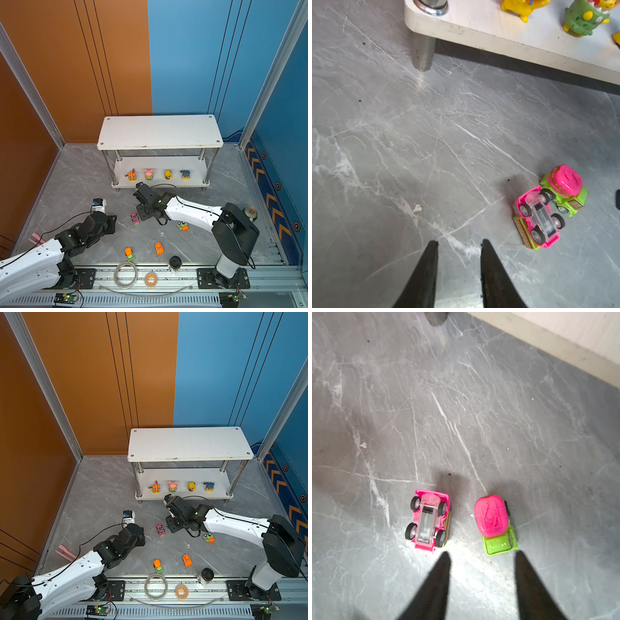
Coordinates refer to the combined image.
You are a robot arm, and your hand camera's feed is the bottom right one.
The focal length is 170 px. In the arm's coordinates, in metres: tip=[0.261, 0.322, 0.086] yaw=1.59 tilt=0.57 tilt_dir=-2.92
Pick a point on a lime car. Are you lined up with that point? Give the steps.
Lime car: pixel (493, 525)
Going straight down, the gripper lands at: (487, 534)
Error right in the image ~ 0.006 m
Error up in the image ~ 0.008 m
Image right, in the arm's axes = (cos(yaw), sin(yaw)) = (cos(1.59), sin(1.59)) = (-0.019, 1.000)
Image up, in the arm's axes = (-sin(yaw), cos(yaw)) = (-1.000, -0.019)
Move = error right * image right + error up * image up = 0.006 * (-0.019, 1.000) + 0.008 * (-1.000, -0.019) = (-0.008, 0.006) m
Goal = tip + move = (0.261, 0.322) + (-0.008, 0.006) = (0.253, 0.328) m
Distance to move = sqrt((-0.008)**2 + 0.006**2) = 0.010 m
Lined up (within 0.02 m)? 0.010 < 0.02, so yes
